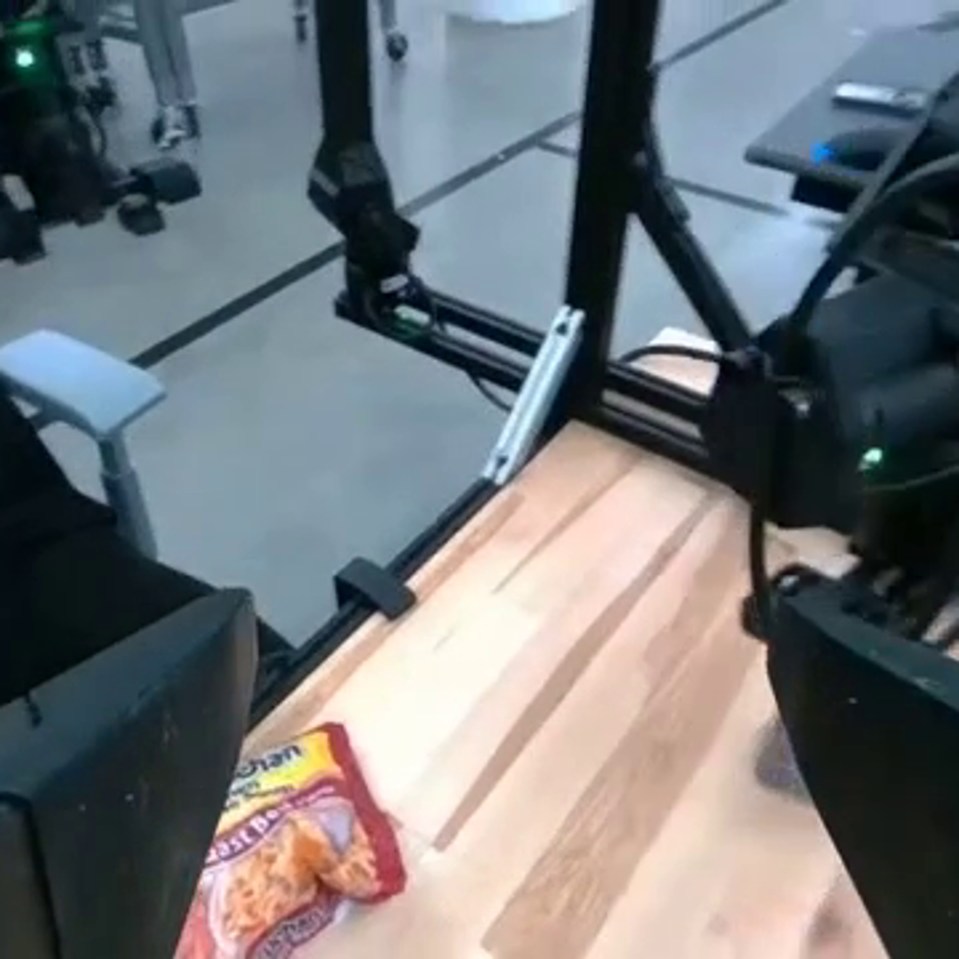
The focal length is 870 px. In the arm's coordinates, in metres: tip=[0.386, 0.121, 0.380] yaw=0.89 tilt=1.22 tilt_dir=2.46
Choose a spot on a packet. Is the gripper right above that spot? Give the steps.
Packet: at (305, 861)
Going straight down, the gripper lands: below the image
Gap right in the image ≈ -0.076 m
Gap up in the image ≈ 0.135 m
Image right, in the arm's axes = (cos(yaw), sin(yaw)) = (cos(0.89), sin(0.89)) = (0.629, 0.777)
Image up, in the arm's axes = (-sin(yaw), cos(yaw)) = (-0.777, 0.629)
Move = gap right × image right + gap up × image up = -0.076 × (0.629, 0.777) + 0.135 × (-0.777, 0.629) = (-0.153, 0.026) m
Goal = tip + move = (0.386, 0.121) + (-0.153, 0.026) = (0.233, 0.147) m
Distance to move = √((-0.153)² + 0.026²) = 0.155 m
Lined up (within 0.02 m)? 0.155 ≥ 0.02, so no
